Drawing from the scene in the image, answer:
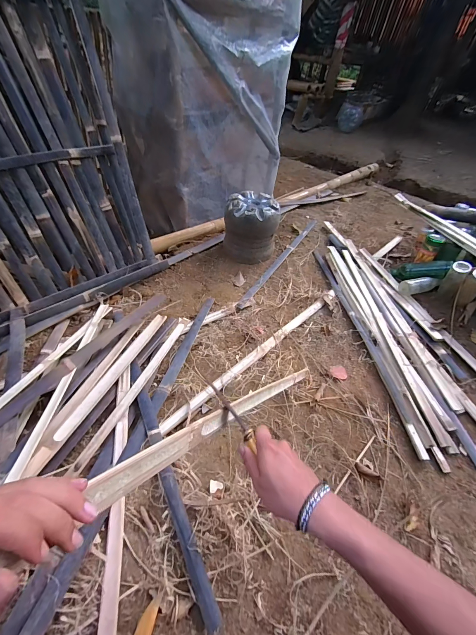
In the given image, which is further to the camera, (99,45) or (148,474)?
(99,45)

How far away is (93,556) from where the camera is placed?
1.808 ft

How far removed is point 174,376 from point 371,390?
61.4 cm

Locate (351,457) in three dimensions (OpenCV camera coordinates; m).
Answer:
(0.294, 0.363, 0.730)

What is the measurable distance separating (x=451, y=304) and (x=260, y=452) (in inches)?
44.11

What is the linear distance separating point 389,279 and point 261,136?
3.604 ft

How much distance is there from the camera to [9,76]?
83.8 centimetres

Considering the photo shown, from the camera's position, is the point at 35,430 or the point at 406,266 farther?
the point at 406,266

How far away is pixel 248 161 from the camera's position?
179.1cm

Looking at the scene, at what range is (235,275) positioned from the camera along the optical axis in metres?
1.234

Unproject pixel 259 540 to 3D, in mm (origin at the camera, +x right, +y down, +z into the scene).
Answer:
(46, 470, 592)

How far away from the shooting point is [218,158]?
1462 millimetres

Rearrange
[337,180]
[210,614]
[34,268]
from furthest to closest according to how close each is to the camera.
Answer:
[337,180], [34,268], [210,614]

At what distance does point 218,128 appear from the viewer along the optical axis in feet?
4.395

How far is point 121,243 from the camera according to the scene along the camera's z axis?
1.144m

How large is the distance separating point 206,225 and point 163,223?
294mm

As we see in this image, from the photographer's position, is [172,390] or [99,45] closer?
[172,390]

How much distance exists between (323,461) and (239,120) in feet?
5.067

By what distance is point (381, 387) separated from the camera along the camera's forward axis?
88.6 cm

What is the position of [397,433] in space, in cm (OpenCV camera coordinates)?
(44.9, 32.7, 78.9)

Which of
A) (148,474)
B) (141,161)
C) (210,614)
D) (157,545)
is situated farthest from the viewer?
(141,161)

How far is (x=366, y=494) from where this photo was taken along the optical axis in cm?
67.1

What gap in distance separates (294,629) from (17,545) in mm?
607
